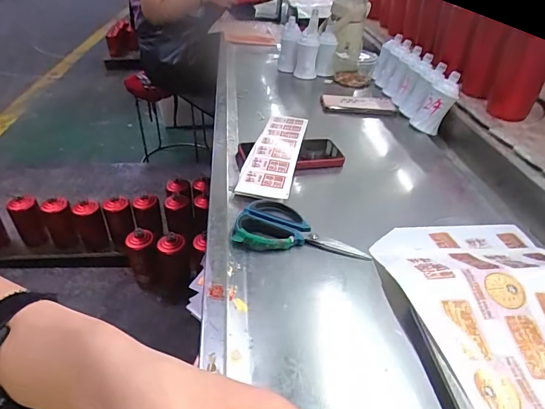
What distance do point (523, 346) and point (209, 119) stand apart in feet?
6.603

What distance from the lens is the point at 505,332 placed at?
37.4 centimetres

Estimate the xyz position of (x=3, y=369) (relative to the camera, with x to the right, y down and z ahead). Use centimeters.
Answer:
(-15.9, 9.8, 23.3)

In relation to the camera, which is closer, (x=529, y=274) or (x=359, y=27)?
(x=529, y=274)

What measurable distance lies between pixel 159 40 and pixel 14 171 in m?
0.879

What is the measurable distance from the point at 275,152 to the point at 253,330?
33.8cm

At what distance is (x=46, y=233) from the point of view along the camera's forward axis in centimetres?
131.0

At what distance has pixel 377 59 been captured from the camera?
1.012 m

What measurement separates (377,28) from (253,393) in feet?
5.299

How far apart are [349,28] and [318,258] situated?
2.887ft

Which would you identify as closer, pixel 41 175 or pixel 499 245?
pixel 499 245

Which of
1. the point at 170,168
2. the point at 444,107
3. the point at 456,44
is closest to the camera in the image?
the point at 444,107

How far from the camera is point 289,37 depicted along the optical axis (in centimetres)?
115.7

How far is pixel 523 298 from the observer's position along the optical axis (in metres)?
0.399

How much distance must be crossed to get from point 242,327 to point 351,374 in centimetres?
10.9

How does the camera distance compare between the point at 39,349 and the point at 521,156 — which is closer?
the point at 39,349

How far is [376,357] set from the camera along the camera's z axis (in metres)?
0.358

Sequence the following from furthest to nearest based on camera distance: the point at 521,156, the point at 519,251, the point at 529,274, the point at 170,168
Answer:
the point at 170,168, the point at 521,156, the point at 519,251, the point at 529,274

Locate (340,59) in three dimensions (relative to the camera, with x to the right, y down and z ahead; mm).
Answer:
(178, -379, 1027)

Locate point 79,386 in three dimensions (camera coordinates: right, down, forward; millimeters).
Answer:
(-100, 94, 204)

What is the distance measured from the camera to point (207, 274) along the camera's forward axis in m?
0.426

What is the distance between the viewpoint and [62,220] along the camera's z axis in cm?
130.7

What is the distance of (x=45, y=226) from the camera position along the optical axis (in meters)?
1.306
